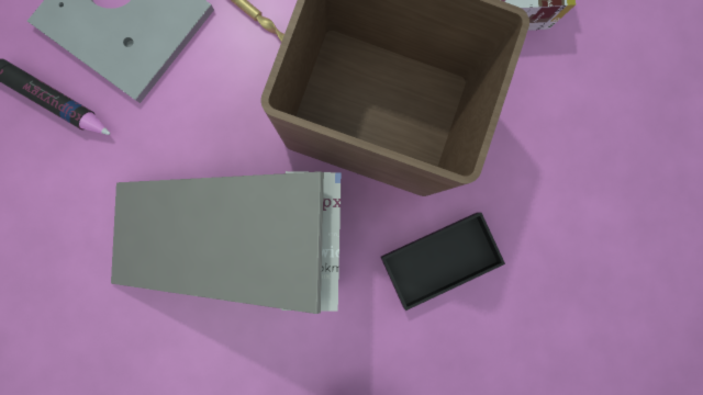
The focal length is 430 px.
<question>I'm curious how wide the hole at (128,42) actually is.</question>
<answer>0.009 m</answer>
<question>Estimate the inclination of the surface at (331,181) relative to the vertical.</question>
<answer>90°</answer>
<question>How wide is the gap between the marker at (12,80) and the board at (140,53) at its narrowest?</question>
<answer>0.028 m</answer>
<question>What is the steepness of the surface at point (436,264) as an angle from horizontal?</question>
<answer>0°</answer>
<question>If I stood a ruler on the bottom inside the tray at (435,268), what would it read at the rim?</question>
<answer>0.011 m</answer>
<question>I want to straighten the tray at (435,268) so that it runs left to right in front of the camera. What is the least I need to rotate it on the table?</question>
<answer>24°</answer>
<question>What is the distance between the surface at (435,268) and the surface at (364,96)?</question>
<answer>0.162 m</answer>
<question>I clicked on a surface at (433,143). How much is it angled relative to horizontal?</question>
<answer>0°</answer>
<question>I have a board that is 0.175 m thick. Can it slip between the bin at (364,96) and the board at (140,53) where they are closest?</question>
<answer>no</answer>
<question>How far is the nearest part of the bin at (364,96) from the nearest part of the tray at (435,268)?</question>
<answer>0.031 m</answer>
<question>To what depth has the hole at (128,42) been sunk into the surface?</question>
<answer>0.006 m</answer>
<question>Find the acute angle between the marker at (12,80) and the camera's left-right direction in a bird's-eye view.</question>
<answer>31°</answer>
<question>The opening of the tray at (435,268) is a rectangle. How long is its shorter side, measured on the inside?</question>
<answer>0.044 m</answer>
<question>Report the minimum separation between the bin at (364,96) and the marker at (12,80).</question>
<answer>0.143 m</answer>
